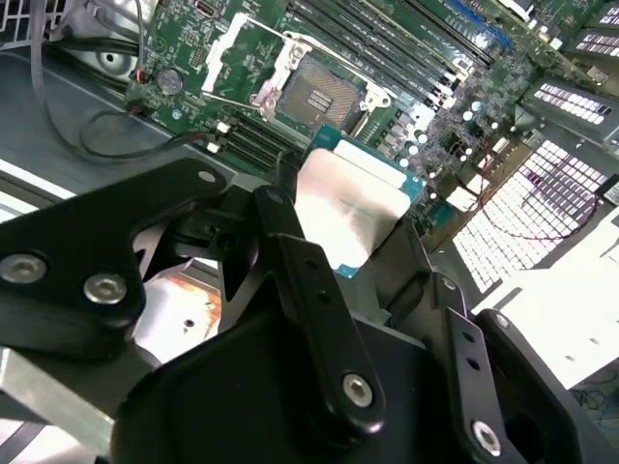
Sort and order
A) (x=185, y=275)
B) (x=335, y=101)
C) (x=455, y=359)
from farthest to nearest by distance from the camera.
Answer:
1. (x=185, y=275)
2. (x=335, y=101)
3. (x=455, y=359)

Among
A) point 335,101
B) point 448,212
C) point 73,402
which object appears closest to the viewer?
point 73,402

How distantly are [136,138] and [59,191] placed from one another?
0.357 feet

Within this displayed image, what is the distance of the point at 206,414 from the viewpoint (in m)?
0.057

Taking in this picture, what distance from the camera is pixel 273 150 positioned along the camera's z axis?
1.115 ft

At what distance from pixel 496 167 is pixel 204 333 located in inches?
14.26

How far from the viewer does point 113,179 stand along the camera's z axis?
24.3cm

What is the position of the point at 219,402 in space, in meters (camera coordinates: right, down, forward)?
(-0.014, 0.027, 0.059)

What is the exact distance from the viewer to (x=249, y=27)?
292 mm

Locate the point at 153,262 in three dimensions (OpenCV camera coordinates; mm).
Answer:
(-41, 9, 101)

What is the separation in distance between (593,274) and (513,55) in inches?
11.39

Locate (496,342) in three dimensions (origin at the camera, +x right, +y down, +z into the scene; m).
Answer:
(0.053, 0.032, 0.107)

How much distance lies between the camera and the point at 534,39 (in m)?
0.235

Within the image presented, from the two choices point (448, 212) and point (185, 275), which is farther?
point (185, 275)

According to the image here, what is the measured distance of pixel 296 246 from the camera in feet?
0.297

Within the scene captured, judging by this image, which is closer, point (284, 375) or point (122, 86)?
point (284, 375)

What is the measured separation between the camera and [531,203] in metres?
0.278

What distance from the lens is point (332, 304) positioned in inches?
3.12

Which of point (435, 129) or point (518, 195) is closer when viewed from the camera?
point (518, 195)

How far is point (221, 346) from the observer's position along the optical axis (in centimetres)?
6.8

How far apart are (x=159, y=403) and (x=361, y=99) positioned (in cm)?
30.1

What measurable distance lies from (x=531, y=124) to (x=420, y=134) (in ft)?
0.295

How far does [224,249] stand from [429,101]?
26.6 cm
